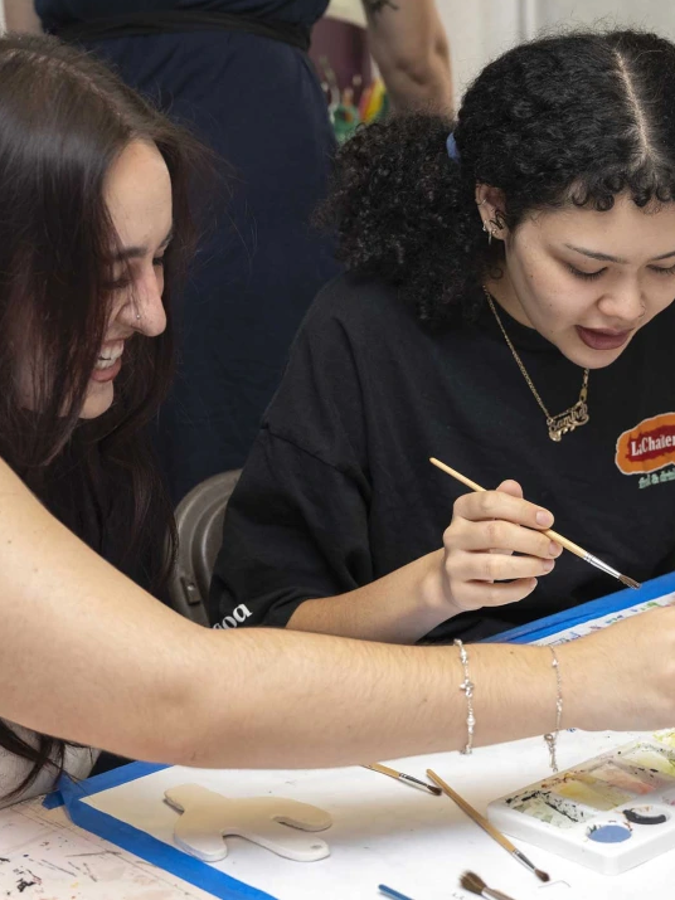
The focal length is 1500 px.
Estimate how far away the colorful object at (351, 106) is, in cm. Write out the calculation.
Edge pixels: (322, 57), (342, 142)
Actual size across the line of sight ≈ 21.6 cm
Size in the image = √((342 − 322)² + (142 − 57)²) = 87 px
Depth = focal length × actual size ÷ size in the image = 1500 × 21.6 ÷ 87 = 372.4 cm
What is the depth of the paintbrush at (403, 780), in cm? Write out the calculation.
Edge pixels: (368, 765), (442, 794)
Actual size across the line of sight ≈ 6.1 cm
Size in the image = √((442 − 368)² + (794 − 765)²) = 79 px
Depth = focal length × actual size ÷ size in the image = 1500 × 6.1 ÷ 79 = 115.8 cm
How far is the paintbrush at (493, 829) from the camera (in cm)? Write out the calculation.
Edge pixels: (425, 771), (549, 882)
Actual size across the line of sight ≈ 11.9 cm
Size in the image = √((549 − 425)² + (882 − 771)²) = 166 px
Depth = focal length × actual size ÷ size in the image = 1500 × 11.9 ÷ 166 = 107.5 cm
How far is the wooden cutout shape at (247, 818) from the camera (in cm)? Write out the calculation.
Edge pixels: (163, 801), (331, 827)
Actual size across the line of sight ≈ 12.3 cm
Size in the image = √((331 − 163)² + (827 − 801)²) = 170 px
Depth = focal length × actual size ÷ size in the image = 1500 × 12.3 ÷ 170 = 108.5 cm
